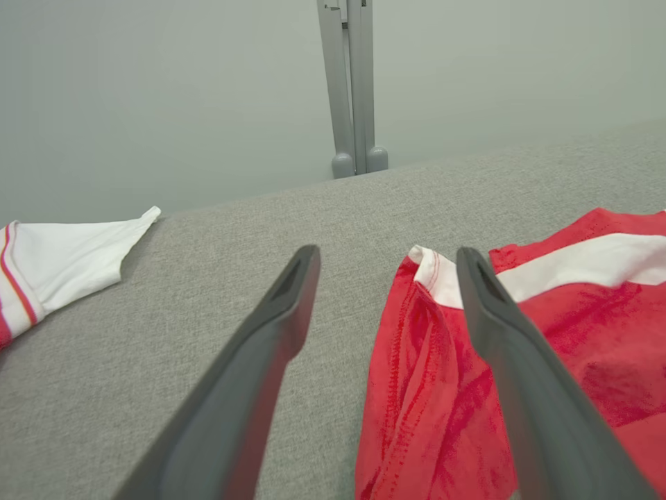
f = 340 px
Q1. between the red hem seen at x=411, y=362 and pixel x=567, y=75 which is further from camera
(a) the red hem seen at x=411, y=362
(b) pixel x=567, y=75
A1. (b)

